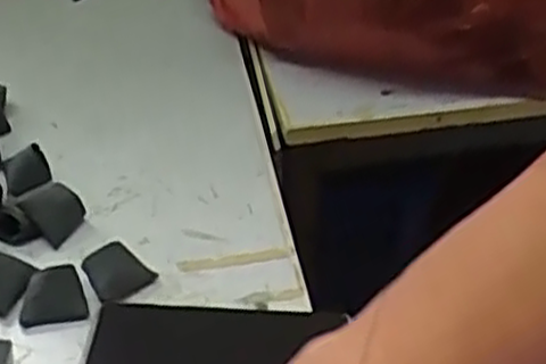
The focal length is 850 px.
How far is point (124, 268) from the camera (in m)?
0.56
